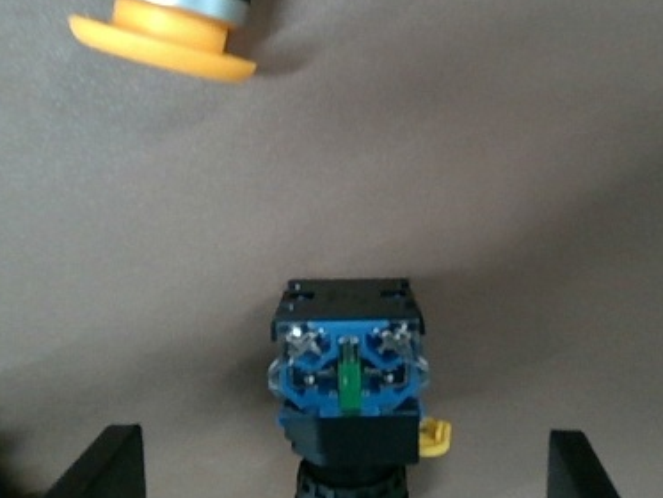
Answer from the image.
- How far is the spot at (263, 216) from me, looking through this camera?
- 18.0 cm
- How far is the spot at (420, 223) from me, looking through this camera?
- 17.8 cm
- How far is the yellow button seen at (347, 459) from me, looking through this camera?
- 16.6 cm
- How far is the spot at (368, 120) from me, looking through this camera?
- 17.1 cm
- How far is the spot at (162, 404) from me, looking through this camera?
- 19.7 cm
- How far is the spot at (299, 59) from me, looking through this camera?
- 16.8 cm
